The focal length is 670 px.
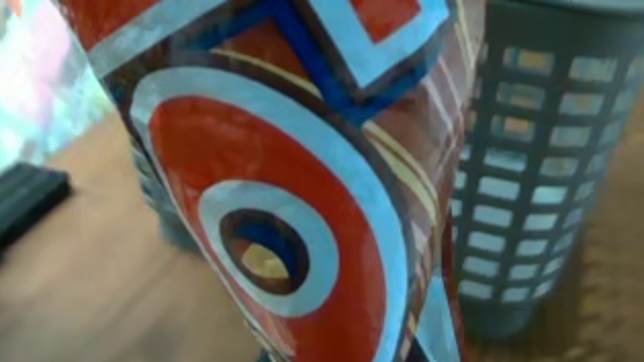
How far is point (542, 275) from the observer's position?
0.471m

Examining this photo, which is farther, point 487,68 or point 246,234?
point 487,68

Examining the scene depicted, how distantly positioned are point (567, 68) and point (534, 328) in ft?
0.801

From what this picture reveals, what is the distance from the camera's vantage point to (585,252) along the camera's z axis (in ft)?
1.993

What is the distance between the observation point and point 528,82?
1.204ft

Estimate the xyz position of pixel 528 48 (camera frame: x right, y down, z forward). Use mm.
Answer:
(111, -72, 351)

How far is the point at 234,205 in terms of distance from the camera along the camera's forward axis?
0.064 meters

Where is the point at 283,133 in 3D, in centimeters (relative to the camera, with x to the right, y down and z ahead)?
(-0.4, -0.4, 6.0)

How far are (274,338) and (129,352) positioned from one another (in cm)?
44.8

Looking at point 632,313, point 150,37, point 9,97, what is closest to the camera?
point 150,37

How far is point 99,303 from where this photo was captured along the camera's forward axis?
52.4cm

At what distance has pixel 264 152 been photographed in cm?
6.1

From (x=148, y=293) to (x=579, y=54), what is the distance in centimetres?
36.8

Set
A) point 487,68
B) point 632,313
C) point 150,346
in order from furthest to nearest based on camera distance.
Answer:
point 632,313 → point 150,346 → point 487,68

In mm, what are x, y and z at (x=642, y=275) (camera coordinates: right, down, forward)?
(281, 82, 586)

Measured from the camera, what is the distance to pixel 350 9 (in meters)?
0.058

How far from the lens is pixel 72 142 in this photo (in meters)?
0.728

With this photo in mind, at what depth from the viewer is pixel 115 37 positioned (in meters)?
0.060

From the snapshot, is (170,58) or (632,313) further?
(632,313)

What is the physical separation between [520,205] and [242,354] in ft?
0.728

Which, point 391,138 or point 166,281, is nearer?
point 391,138

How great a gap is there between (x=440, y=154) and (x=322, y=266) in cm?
1.7
